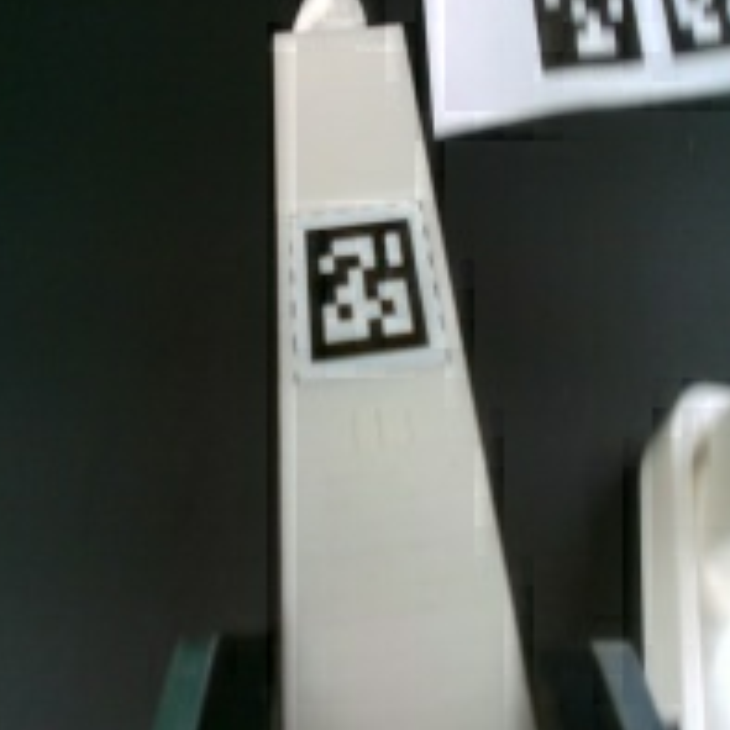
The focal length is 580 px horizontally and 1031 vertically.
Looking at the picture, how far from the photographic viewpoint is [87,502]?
24.3 centimetres

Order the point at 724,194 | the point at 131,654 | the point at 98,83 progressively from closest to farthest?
the point at 131,654 → the point at 724,194 → the point at 98,83

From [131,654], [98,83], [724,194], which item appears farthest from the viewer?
[98,83]

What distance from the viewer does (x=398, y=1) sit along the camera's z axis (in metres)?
0.291

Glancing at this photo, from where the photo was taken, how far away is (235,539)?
0.236m

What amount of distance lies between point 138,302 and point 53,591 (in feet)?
0.249

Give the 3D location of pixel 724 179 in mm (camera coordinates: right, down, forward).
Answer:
(158, -46, 260)

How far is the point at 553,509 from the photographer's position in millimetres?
233

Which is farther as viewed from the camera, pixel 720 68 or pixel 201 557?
pixel 720 68

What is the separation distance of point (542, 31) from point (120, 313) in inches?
8.26

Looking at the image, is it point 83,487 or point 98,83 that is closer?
point 83,487

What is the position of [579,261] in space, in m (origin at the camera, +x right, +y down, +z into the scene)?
(0.093, -0.025, 0.255)

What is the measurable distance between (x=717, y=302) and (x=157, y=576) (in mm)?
240

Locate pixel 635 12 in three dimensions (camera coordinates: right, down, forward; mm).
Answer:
(129, -95, 282)

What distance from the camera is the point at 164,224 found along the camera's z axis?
270 mm

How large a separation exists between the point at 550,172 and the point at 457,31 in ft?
0.198

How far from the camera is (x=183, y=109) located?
0.283 metres

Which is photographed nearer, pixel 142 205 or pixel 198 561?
pixel 198 561

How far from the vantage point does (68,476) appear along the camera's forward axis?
0.245 metres

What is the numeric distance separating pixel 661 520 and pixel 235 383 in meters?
0.170

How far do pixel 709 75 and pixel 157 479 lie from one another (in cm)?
26.7

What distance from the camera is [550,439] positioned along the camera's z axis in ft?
0.783

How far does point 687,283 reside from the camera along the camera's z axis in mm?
251
